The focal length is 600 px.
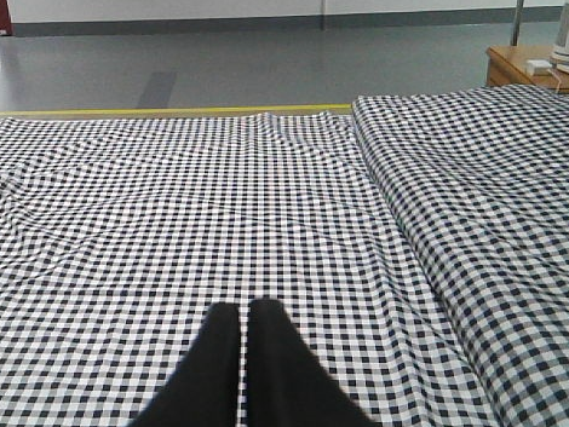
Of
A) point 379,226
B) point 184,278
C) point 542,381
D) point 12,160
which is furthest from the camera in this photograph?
point 12,160

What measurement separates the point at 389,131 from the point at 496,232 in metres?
0.457

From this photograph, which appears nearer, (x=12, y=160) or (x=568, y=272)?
(x=568, y=272)

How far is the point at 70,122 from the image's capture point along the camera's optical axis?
1.483m

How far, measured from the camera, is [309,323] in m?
0.807

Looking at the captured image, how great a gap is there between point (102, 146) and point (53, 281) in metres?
0.523

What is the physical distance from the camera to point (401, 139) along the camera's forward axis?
123.4 cm

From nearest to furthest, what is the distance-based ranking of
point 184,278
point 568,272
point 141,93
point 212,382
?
1. point 212,382
2. point 568,272
3. point 184,278
4. point 141,93

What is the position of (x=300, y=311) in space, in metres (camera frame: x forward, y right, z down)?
(0.829, 0.022, 0.134)

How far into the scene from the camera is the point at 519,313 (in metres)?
0.710

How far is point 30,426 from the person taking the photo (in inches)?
25.67

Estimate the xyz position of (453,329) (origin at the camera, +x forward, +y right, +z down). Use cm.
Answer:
(77.9, 21.1, 14.6)

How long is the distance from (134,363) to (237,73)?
3.160 meters

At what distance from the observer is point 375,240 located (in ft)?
3.250

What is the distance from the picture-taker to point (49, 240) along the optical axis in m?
0.991

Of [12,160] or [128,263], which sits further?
[12,160]

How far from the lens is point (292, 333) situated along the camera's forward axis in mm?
101

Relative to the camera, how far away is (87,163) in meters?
1.256

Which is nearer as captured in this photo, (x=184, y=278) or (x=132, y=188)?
(x=184, y=278)

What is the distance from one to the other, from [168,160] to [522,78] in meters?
1.143

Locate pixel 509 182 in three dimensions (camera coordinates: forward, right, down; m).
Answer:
(1.039, 0.375, -0.054)

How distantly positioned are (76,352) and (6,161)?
2.235 feet

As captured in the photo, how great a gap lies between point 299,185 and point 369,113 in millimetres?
317
